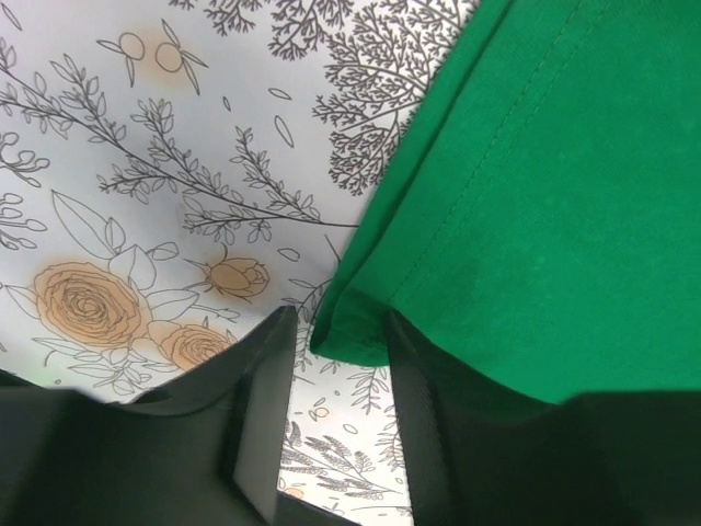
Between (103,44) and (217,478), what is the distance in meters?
0.104

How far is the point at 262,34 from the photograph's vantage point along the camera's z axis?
0.337 feet

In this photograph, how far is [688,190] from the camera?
122 mm

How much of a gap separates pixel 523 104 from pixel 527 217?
3.4 centimetres

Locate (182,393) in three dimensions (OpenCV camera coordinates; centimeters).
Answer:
(-2.8, 2.2, 7.5)

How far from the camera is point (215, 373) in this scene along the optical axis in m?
0.088

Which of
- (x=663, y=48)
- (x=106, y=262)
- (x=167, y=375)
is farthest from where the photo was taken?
(x=167, y=375)

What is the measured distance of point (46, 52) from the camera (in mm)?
106

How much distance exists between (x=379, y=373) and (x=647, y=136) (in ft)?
0.376

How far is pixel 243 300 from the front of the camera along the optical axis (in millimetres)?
148

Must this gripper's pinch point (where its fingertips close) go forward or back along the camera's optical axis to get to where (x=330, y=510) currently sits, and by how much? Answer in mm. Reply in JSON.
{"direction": "forward", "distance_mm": 75}

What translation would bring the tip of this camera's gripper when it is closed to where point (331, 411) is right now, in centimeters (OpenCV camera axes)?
(-0.3, 4.3, 3.1)

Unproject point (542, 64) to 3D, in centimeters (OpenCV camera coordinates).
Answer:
(4.9, -5.0, 10.4)

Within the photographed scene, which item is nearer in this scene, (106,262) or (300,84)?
(300,84)

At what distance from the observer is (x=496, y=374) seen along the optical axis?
0.167 m

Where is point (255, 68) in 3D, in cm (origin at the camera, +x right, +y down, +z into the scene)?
(-2.2, -5.0, 10.7)

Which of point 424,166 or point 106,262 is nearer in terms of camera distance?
point 424,166

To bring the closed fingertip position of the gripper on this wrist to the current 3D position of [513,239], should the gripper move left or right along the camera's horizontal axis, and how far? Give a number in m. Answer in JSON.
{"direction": "right", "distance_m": 0.054}

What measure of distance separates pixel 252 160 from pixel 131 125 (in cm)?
3.3

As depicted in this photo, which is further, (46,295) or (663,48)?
(46,295)

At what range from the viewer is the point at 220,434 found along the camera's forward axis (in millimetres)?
62

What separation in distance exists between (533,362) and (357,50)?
127mm

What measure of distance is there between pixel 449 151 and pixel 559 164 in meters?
0.031

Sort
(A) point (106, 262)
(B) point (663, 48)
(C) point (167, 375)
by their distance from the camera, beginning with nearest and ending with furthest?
(B) point (663, 48) < (A) point (106, 262) < (C) point (167, 375)

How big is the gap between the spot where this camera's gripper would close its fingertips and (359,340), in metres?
0.012

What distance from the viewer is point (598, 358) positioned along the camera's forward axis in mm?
161

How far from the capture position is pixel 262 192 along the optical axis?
126mm
